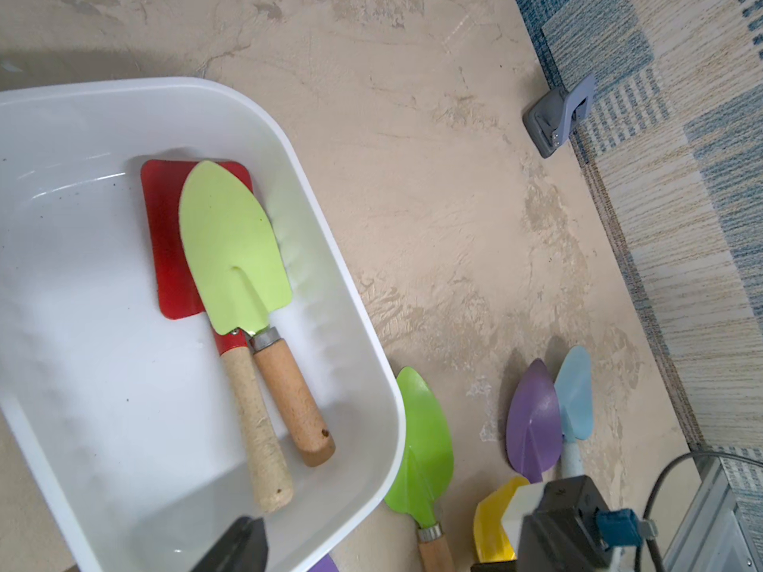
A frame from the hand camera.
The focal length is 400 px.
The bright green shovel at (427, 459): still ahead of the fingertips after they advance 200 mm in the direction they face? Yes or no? no
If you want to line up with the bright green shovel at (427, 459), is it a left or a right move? I'm going with right.
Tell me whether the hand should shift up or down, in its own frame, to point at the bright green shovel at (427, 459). The gripper should go down.
